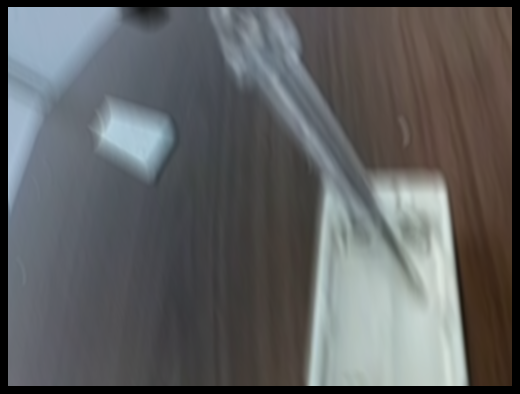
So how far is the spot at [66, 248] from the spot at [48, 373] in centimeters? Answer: Estimated: 9.4 cm.
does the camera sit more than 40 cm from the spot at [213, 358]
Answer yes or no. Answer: no
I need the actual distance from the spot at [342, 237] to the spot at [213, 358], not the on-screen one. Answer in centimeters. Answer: ~9.3 cm
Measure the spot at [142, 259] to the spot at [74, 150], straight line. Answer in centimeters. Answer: Just about 24.7 cm.
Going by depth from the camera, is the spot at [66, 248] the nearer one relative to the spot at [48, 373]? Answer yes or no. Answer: no
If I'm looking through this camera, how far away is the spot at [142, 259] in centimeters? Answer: Its depth is about 27.2 cm.
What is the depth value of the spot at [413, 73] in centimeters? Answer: Looks like 18.0 cm.
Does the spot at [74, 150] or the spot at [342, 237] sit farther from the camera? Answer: The spot at [74, 150].
